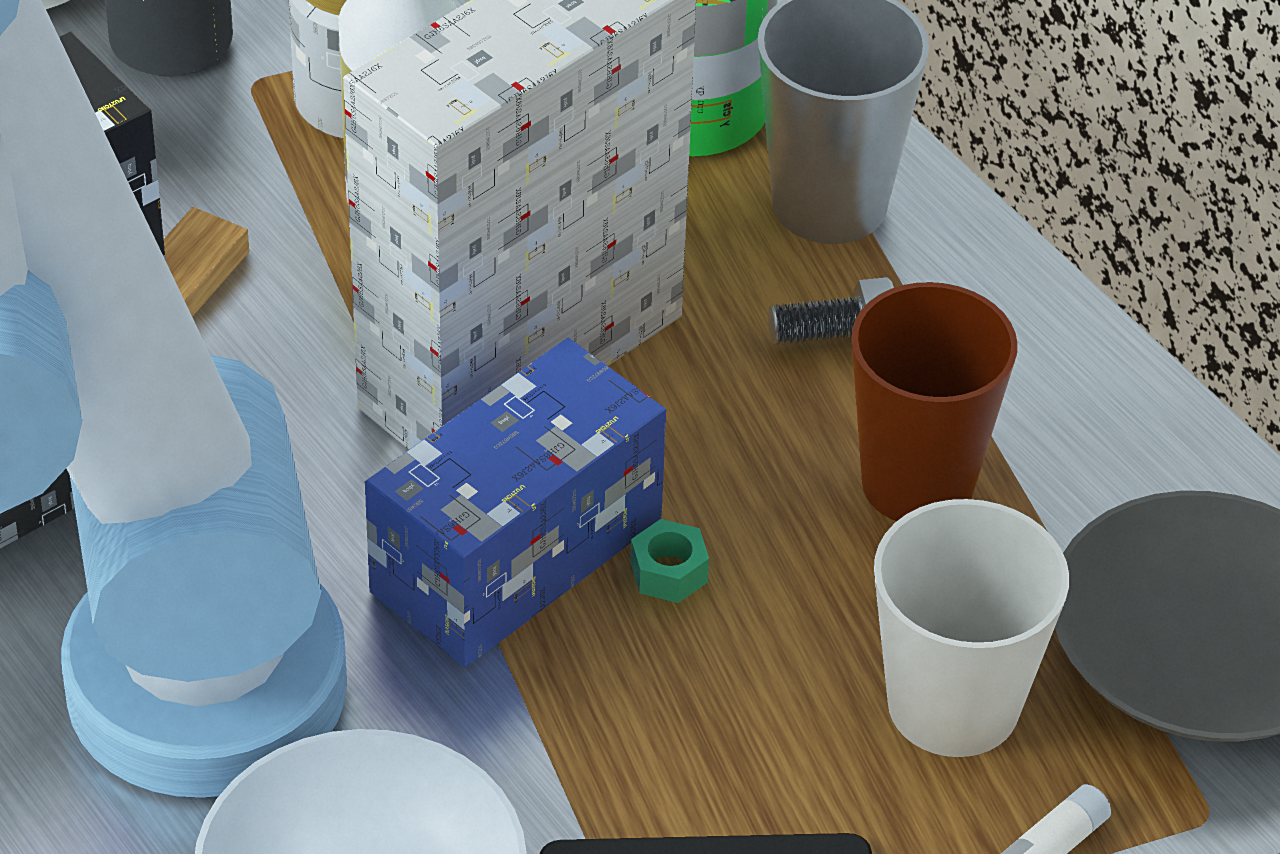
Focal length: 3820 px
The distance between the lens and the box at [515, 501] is 1.7 metres.
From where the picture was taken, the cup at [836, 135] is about 1.8 metres away.
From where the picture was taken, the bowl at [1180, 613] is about 1.7 metres away.
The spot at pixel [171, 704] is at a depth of 1.6 metres.
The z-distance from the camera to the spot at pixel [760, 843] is 1.6 metres.
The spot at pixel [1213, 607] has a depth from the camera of 1.7 metres.
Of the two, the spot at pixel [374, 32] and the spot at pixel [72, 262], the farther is the spot at pixel [374, 32].
